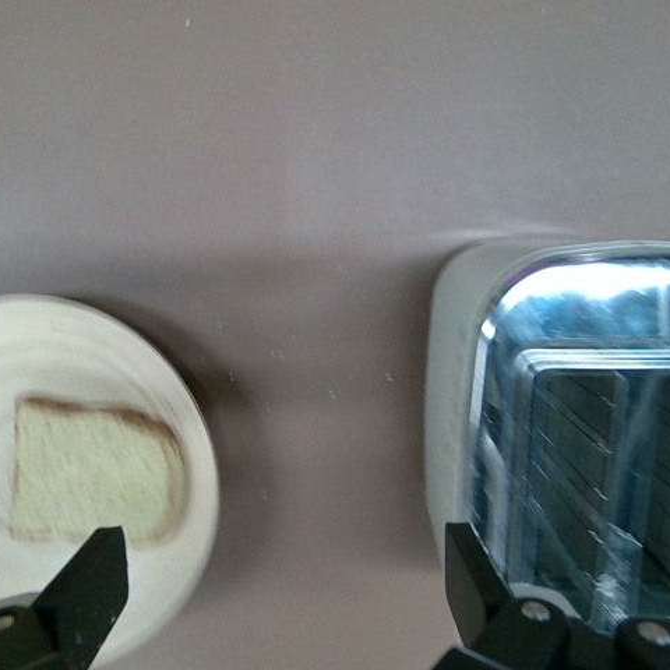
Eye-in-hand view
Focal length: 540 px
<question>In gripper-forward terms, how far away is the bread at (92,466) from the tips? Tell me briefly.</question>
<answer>Roughly 26.8 cm ahead of the tips.</answer>
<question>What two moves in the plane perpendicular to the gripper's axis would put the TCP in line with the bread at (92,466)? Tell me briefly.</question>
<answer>Go 17.3 cm to the left and 7.7 cm down.</answer>
